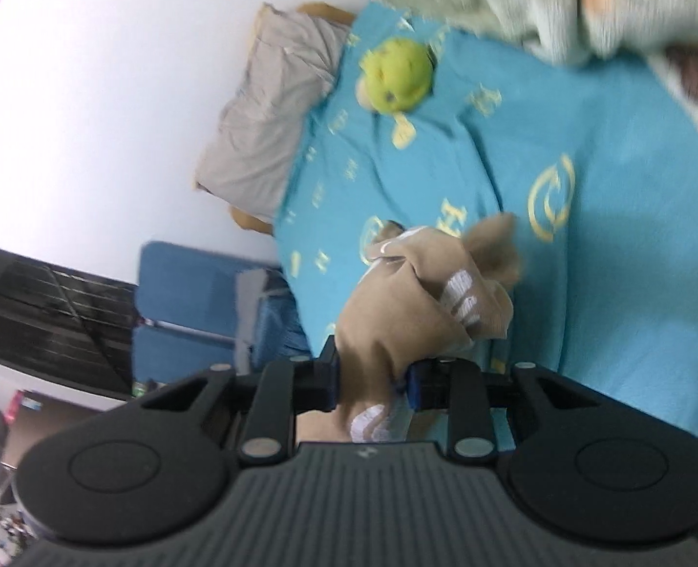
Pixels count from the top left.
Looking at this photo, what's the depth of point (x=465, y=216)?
Close to 36.2 cm.
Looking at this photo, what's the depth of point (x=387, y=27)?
Close to 68.4 cm.
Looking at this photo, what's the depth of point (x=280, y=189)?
Close to 109.9 cm.
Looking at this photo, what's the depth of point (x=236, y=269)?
Close to 146.2 cm.
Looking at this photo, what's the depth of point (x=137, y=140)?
Close to 110.7 cm.
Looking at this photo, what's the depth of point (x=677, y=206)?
Close to 16.2 cm.
